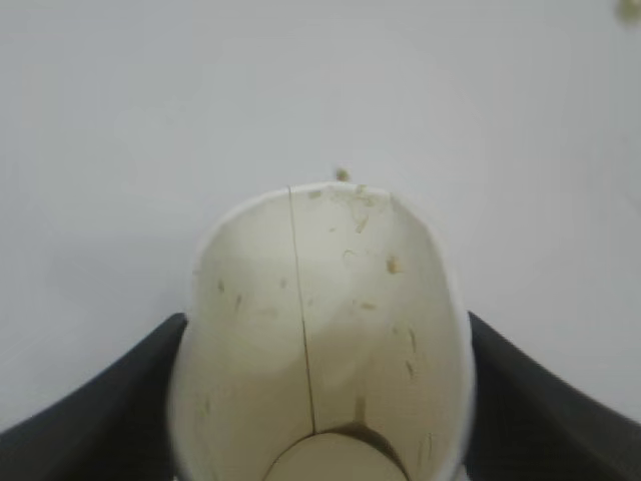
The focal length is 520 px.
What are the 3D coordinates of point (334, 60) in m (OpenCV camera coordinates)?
(0.003, -0.060, 0.188)

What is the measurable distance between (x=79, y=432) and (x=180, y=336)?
0.03 m

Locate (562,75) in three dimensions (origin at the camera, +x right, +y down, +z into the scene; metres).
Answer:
(0.080, -0.051, 0.177)

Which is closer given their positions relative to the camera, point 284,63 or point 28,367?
point 284,63

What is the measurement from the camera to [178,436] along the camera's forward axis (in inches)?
4.17

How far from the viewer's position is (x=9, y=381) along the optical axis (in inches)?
12.20

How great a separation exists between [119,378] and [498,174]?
152 millimetres

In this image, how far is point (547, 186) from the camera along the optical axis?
190mm

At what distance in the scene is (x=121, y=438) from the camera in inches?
3.06

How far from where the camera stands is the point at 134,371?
91 millimetres

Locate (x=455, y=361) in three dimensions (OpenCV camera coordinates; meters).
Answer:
(0.028, 0.029, 0.113)

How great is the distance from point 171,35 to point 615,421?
19.4 cm

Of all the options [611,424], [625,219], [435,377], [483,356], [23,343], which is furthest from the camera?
[23,343]

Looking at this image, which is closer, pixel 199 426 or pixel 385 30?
pixel 199 426

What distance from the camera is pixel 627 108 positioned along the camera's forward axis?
17.3cm

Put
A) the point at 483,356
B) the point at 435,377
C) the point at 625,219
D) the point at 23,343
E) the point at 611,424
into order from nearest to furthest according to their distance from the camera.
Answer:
the point at 611,424
the point at 483,356
the point at 435,377
the point at 625,219
the point at 23,343

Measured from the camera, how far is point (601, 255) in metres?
0.19

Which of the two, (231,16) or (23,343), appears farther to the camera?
(23,343)

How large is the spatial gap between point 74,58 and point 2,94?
0.151ft

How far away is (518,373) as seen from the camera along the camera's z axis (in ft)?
0.29

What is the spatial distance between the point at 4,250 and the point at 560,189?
267 millimetres

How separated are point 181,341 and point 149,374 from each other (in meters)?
0.01

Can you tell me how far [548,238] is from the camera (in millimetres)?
195
